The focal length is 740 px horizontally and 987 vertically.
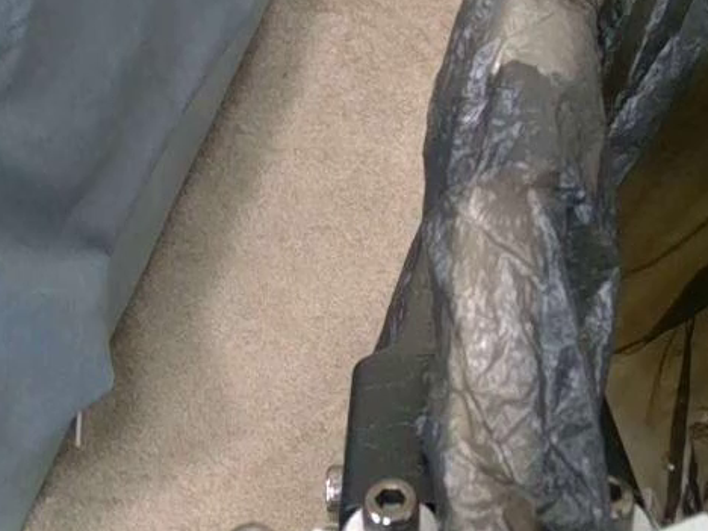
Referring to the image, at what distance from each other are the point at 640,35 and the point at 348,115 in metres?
0.624

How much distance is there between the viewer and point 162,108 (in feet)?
1.944

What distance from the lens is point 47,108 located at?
47.8 cm

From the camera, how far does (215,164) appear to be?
0.769 meters

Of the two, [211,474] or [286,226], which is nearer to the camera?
[211,474]

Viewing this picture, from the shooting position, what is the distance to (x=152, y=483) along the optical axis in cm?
58.9

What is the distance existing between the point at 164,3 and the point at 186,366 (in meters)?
0.226

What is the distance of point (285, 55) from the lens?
0.850m

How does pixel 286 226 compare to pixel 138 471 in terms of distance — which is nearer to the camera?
pixel 138 471

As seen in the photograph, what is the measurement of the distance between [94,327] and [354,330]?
0.787ft

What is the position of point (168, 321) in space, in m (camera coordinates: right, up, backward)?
(-0.164, -0.038, -0.670)

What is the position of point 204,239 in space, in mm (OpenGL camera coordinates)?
(-141, 18, -715)

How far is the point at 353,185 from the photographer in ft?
2.377

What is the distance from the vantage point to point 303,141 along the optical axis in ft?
2.519

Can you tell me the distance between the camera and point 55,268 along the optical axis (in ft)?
1.534

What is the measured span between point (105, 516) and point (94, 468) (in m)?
0.037

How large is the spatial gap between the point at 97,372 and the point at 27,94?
0.446 feet

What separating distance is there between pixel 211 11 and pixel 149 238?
0.544ft

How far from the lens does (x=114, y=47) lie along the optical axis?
1.750 ft

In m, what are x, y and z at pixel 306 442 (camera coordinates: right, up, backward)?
(-0.037, -0.105, -0.584)
